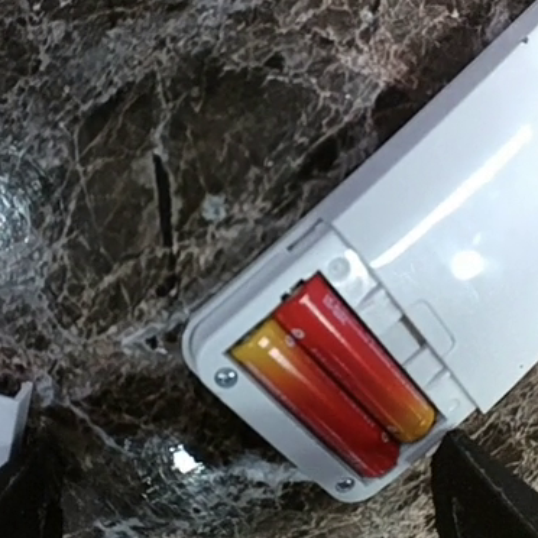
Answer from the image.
The red battery at <321, 321> is to the right of the end effector, true?
yes

What's the tool-frame vertical offset between the gripper's line and the red battery at <321, 321>? Say it as you would aloud.
four centimetres up

What's the depth to the red battery at <321, 321>? Say it as you would aloud.
eight centimetres

